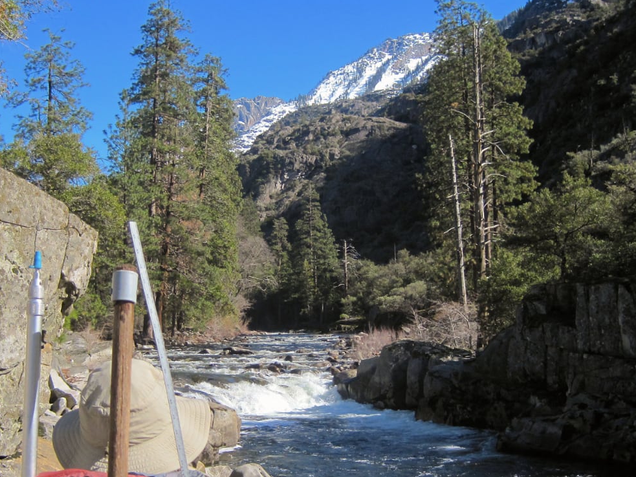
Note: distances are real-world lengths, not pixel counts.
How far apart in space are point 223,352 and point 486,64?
47.7 ft

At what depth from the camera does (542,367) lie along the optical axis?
45.7 feet

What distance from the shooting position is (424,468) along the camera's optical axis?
10827mm

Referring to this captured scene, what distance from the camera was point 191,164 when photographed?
1172 inches

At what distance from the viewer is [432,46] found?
26.5 metres

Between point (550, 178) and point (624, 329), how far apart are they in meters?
41.2

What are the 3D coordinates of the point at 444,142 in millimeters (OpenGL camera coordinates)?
(5000, 3785, -26852)

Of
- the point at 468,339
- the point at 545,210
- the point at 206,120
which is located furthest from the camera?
the point at 206,120

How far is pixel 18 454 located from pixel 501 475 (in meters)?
7.92

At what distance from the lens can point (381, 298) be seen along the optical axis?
38816 mm

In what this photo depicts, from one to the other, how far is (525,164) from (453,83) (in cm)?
438

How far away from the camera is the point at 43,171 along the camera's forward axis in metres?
18.9

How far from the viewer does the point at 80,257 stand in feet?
18.4

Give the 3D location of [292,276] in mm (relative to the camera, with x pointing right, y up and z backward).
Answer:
(-2374, -3587, -61092)

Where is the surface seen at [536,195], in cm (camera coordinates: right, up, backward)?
(560, 109, -1748)

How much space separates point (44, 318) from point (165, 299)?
2355 cm

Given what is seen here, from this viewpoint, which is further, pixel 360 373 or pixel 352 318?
pixel 352 318

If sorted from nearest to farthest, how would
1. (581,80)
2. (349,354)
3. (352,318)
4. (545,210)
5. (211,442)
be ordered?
(211,442) < (545,210) < (349,354) < (352,318) < (581,80)

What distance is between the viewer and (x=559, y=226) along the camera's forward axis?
16.1m

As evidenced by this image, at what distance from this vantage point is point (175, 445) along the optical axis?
1967 mm

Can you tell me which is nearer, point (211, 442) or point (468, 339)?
point (211, 442)

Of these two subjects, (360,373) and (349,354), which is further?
(349,354)

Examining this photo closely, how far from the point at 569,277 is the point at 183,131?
19231 millimetres
